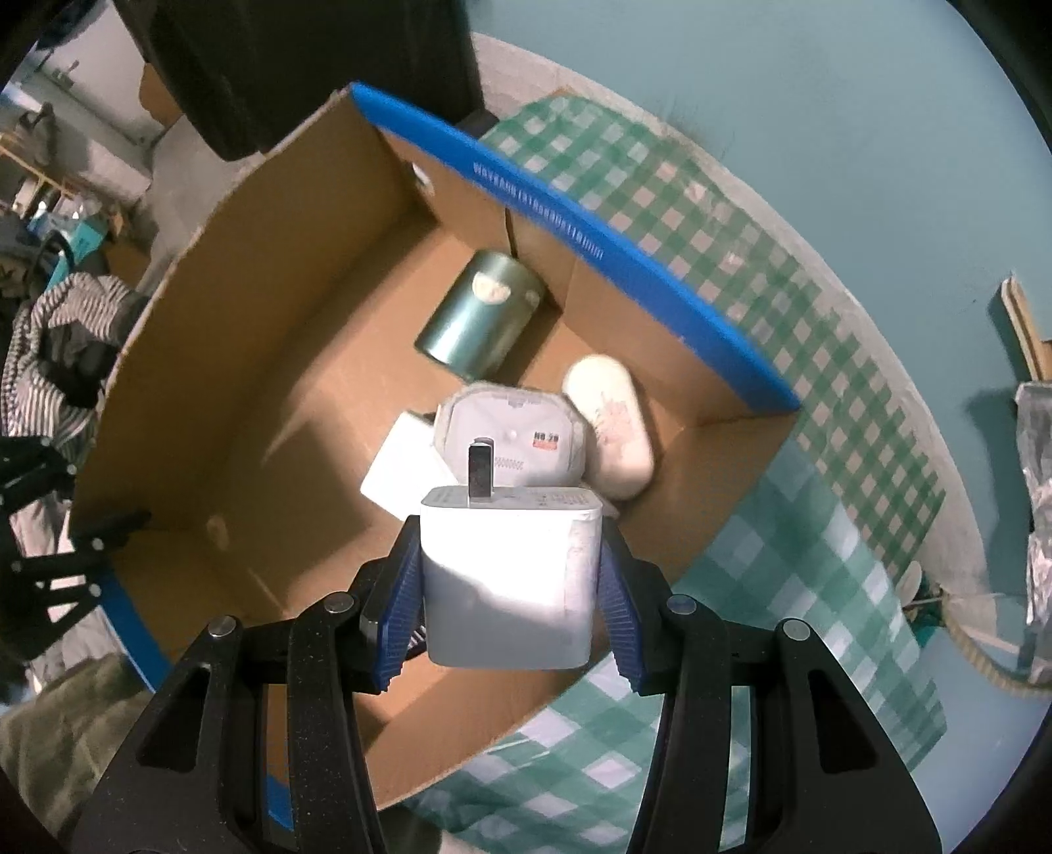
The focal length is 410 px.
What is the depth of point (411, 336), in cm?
22.2
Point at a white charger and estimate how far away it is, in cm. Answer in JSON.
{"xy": [509, 579], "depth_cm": 9.9}
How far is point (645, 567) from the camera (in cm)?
8.9
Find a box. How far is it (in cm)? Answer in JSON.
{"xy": [217, 367], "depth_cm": 18.8}
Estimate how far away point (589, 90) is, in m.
0.548
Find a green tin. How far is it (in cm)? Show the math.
Position in the image: (479, 315)
Edge pixels: (447, 369), (520, 262)
Span in pixels = sqrt((520 - 447)^2 + (369 - 262)^2) = 130 px
True span: about 6.0 cm
Depth = focal length * true span / span in pixels = 410 * 6.0 / 130 = 18.9 cm
